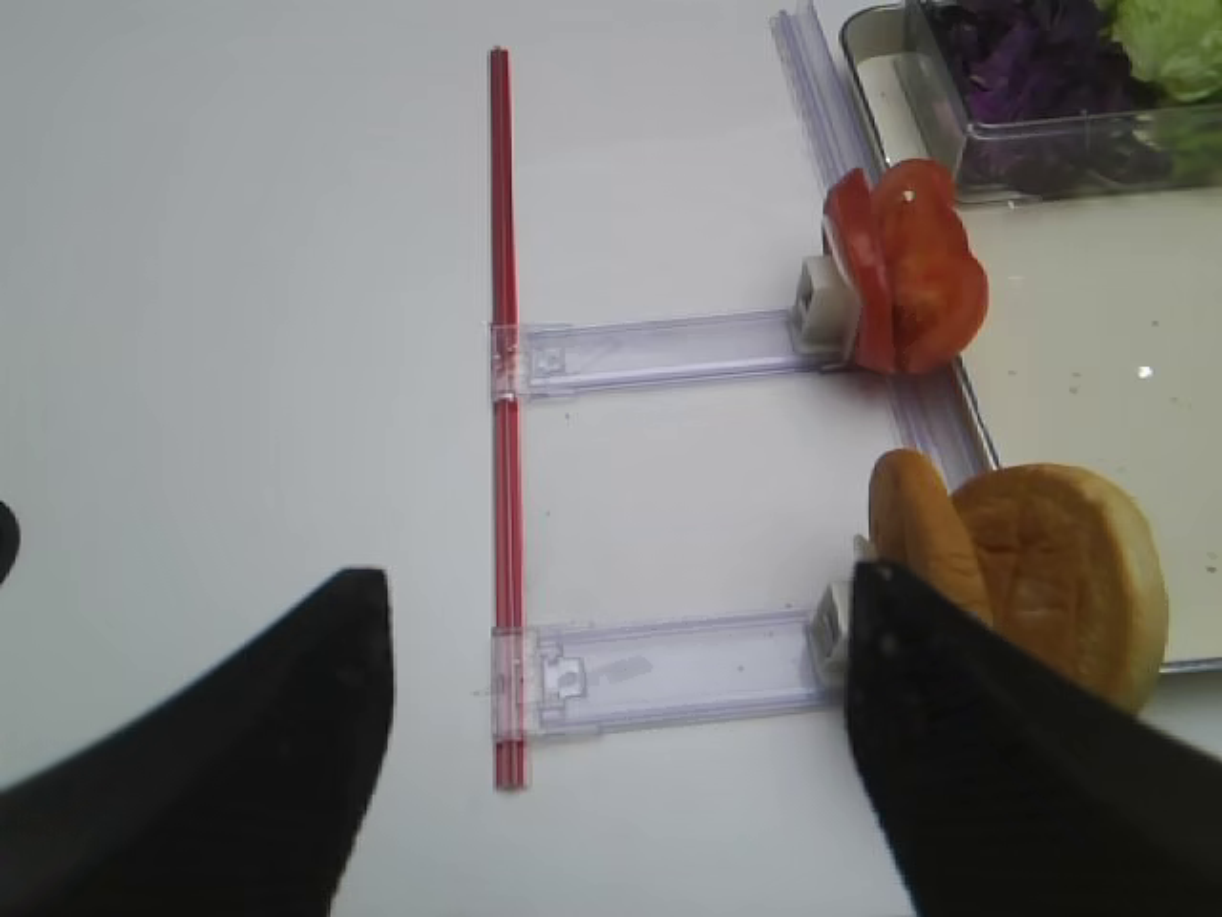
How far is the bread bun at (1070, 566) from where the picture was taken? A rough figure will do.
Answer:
28 cm, roughly.
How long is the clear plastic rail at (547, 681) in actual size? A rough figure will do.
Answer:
close to 11 cm
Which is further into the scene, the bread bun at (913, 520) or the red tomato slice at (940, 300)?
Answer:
That's the red tomato slice.
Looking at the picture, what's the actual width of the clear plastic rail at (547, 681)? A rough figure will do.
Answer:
4 cm wide.
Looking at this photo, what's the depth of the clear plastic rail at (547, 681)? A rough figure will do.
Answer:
It's about 33 cm away.
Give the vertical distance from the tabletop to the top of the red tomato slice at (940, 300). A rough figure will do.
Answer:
It reaches 5 cm.
